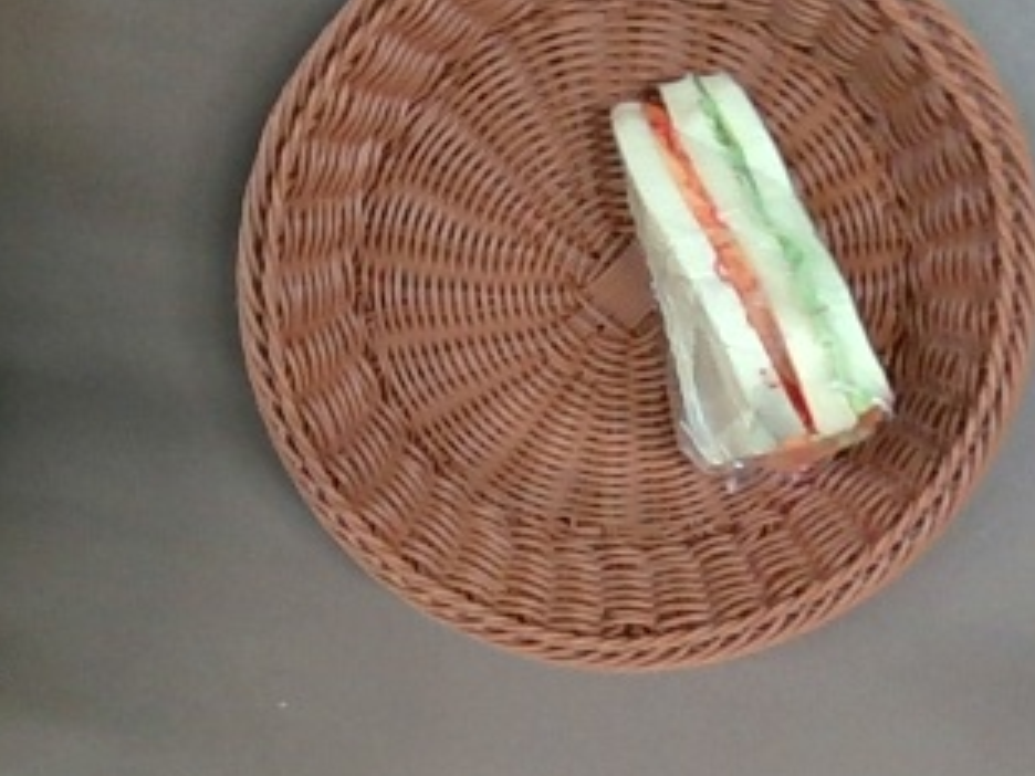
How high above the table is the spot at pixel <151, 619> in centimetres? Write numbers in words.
zero centimetres

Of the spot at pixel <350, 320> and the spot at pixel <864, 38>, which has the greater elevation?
the spot at pixel <864, 38>

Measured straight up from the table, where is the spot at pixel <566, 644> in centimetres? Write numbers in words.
six centimetres

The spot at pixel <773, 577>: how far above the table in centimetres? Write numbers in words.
four centimetres

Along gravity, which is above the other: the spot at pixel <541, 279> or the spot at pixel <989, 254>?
the spot at pixel <989, 254>

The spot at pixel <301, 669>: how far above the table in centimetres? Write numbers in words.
zero centimetres

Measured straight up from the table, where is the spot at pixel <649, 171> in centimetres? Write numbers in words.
six centimetres

